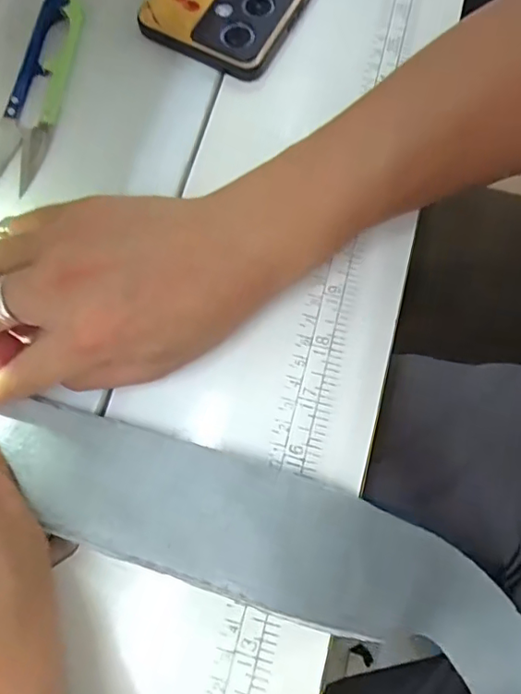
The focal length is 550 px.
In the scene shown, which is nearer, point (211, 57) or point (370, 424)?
point (370, 424)

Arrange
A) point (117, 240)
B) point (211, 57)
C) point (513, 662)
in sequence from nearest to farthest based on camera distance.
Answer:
point (117, 240), point (211, 57), point (513, 662)

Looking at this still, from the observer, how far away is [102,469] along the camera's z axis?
24.3 centimetres

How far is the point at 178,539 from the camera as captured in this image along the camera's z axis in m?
0.230

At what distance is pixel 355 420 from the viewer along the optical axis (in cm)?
25.4

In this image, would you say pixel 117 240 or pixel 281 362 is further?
pixel 281 362

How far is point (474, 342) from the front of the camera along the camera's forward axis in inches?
30.94

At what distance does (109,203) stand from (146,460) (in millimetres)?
111

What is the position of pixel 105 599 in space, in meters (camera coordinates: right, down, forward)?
(-0.063, 0.102, 0.240)

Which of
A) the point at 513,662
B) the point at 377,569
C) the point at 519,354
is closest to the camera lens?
the point at 377,569

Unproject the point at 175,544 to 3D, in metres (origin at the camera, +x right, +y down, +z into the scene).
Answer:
(-0.033, 0.078, 0.230)

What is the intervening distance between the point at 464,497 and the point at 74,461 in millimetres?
284

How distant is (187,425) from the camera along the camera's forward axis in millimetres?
255

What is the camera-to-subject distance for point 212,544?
0.228 meters

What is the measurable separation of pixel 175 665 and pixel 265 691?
0.037 m

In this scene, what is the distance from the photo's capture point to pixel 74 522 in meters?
0.240

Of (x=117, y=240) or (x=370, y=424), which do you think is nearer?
(x=117, y=240)

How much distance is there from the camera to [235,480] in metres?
0.236

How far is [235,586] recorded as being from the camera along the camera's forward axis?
0.223 m

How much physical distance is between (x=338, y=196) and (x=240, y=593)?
16.6 centimetres

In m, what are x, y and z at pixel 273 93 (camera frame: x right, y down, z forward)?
(0.007, -0.138, 0.289)

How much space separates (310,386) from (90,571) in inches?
4.73

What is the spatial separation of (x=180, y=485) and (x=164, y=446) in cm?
1.8
